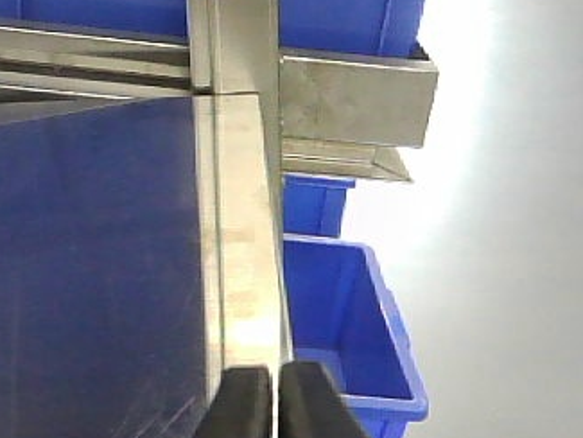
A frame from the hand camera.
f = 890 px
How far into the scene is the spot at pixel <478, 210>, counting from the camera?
213.2 cm
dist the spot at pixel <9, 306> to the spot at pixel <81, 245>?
6.1 cm
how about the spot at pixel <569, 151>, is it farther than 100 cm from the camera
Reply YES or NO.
YES
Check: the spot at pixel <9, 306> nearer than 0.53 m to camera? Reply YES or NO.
YES
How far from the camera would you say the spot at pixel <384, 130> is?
73.3 cm
